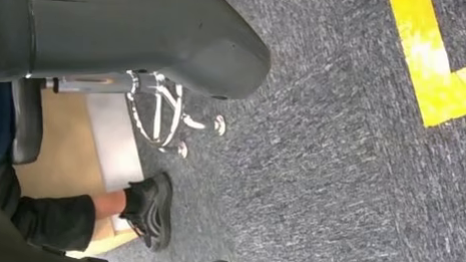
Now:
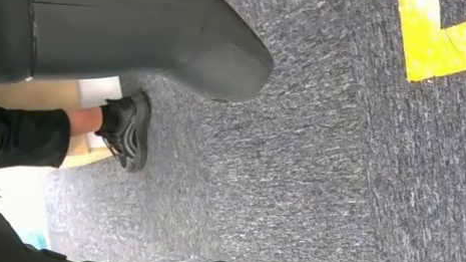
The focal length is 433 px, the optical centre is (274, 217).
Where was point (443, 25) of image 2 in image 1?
[453, 69]
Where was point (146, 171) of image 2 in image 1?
[171, 248]
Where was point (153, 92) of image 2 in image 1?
[174, 171]
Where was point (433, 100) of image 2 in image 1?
[454, 142]
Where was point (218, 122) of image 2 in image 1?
[239, 192]
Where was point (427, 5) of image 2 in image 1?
[433, 53]
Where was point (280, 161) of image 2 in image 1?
[304, 222]
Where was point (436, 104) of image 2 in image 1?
[458, 146]
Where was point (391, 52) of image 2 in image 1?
[404, 101]
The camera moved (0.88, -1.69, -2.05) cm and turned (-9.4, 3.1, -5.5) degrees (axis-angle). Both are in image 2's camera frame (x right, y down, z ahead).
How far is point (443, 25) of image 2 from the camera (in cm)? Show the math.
In image 1: (453, 69)
Lens distortion: small
Corrected for the turn = (453, 69) rotated by (9.4, -3.1, 5.5) degrees = (455, 7)
Parallax in y = 7 − 25 = -18 px
Pixels from centre = 7 − 217 = -210 px
Depth = (focal length × move down − pixels from centre × move ahead) / parallax = (433 × (-1.69) − (-210) × (-2.05)) / (-18) = (-731.77 − 430.5) / (-18) = -1162.27 / (-18) = 64.6 cm
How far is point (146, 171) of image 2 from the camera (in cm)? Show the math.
In image 1: (171, 248)
Lens distortion: small
Corrected for the turn = (171, 248) rotated by (9.4, -3.1, 5.5) degrees = (146, 165)
Parallax in y = 165 − 171 = -6 px, too small to triangulate
Estimated depth ≈ 168.6 cm
